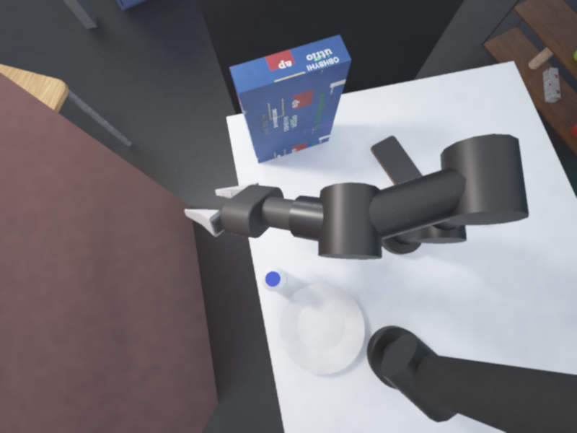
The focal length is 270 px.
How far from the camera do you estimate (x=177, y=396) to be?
87.4cm

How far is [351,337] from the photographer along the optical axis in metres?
0.603

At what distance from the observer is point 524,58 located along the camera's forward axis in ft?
5.196

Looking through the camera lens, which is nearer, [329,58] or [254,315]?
[329,58]

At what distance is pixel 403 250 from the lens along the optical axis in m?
0.620

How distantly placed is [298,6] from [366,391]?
101.9 centimetres

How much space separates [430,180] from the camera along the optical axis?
0.301 meters

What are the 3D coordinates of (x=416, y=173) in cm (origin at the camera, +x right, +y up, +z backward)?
(32.1, 10.7, -68.7)

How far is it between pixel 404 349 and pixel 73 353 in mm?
609

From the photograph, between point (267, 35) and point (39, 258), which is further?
point (267, 35)

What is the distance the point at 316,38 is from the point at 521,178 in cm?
86.6

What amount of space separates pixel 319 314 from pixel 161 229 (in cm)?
69.1

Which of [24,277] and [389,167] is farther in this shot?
[389,167]

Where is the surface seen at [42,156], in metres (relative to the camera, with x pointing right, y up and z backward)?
(-0.485, 0.119, -0.540)

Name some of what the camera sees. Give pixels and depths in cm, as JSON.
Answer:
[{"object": "phone", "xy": [394, 160], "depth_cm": 69.5}, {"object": "box", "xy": [292, 97], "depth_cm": 48.8}]

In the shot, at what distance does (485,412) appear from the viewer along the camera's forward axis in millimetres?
312

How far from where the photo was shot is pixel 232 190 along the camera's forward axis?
46.1 centimetres

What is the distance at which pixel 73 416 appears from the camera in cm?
48.9
